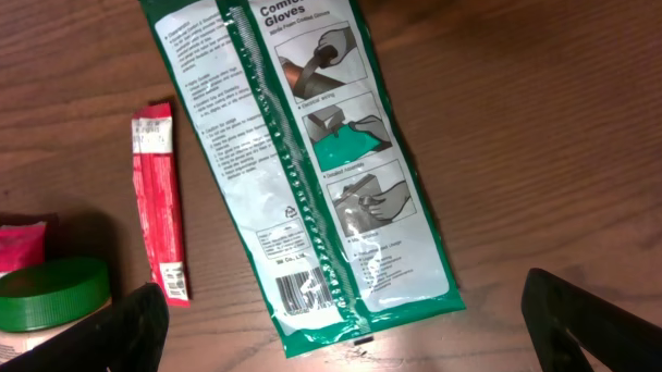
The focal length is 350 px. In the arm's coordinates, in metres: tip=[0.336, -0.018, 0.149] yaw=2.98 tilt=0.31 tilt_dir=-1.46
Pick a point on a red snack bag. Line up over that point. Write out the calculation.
Red snack bag: pixel (150, 124)
Going straight down, the gripper lands at: (354, 202)
Offset right in the picture ≈ -0.143 m
Offset up in the picture ≈ 0.052 m
Picture right, in the arm's axes = (cos(yaw), sin(yaw)) = (cos(2.98), sin(2.98)) = (-0.987, 0.161)
Picture up, in the arm's axes = (-sin(yaw), cos(yaw)) = (-0.161, -0.987)
Move = offset right · picture right + offset up · picture up = -0.143 · (-0.987, 0.161) + 0.052 · (-0.161, -0.987) = (0.133, -0.074) m
Goal = tip + move = (0.336, -0.018) + (0.133, -0.074) = (0.469, -0.092) m
Length of the move = √(0.133² + (-0.074)²) = 0.152 m
Lined up to begin with (within 0.02 m)? 0.152 ≥ 0.02, so no
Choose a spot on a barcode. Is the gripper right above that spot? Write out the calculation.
Barcode: pixel (306, 297)
Going straight down, the gripper lands at: (354, 202)
Offset right in the picture ≈ -0.035 m
Offset up in the picture ≈ -0.073 m
Picture right, in the arm's axes = (cos(yaw), sin(yaw)) = (cos(2.98), sin(2.98)) = (-0.987, 0.161)
Picture up, in the arm's axes = (-sin(yaw), cos(yaw)) = (-0.161, -0.987)
Move = offset right · picture right + offset up · picture up = -0.035 · (-0.987, 0.161) + (-0.073) · (-0.161, -0.987) = (0.046, 0.066) m
Goal = tip + move = (0.336, -0.018) + (0.046, 0.066) = (0.382, 0.048) m
Length of the move = √(0.046² + 0.066²) = 0.080 m
Lined up (within 0.02 m)? 0.080 ≥ 0.02, so no
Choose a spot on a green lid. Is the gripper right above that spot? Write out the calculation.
Green lid: pixel (45, 295)
Going straight down, the gripper lands at: (354, 202)
Offset right in the picture ≈ -0.198 m
Offset up in the picture ≈ -0.059 m
Picture right, in the arm's axes = (cos(yaw), sin(yaw)) = (cos(2.98), sin(2.98)) = (-0.987, 0.161)
Picture up, in the arm's axes = (-sin(yaw), cos(yaw)) = (-0.161, -0.987)
Move = offset right · picture right + offset up · picture up = -0.198 · (-0.987, 0.161) + (-0.059) · (-0.161, -0.987) = (0.205, 0.026) m
Goal = tip + move = (0.336, -0.018) + (0.205, 0.026) = (0.541, 0.008) m
Length of the move = √(0.205² + 0.026²) = 0.207 m
Lined up (within 0.02 m)? 0.207 ≥ 0.02, so no
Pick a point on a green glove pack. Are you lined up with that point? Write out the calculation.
Green glove pack: pixel (265, 45)
Going straight down, the gripper lands at: (354, 202)
Offset right in the picture ≈ -0.058 m
Offset up in the picture ≈ 0.102 m
Picture right, in the arm's axes = (cos(yaw), sin(yaw)) = (cos(2.98), sin(2.98)) = (-0.987, 0.161)
Picture up, in the arm's axes = (-sin(yaw), cos(yaw)) = (-0.161, -0.987)
Move = offset right · picture right + offset up · picture up = -0.058 · (-0.987, 0.161) + 0.102 · (-0.161, -0.987) = (0.041, -0.110) m
Goal = tip + move = (0.336, -0.018) + (0.041, -0.110) = (0.377, -0.128) m
Length of the move = √(0.041² + (-0.110)²) = 0.117 m
Lined up (within 0.02 m)? 0.117 ≥ 0.02, so no
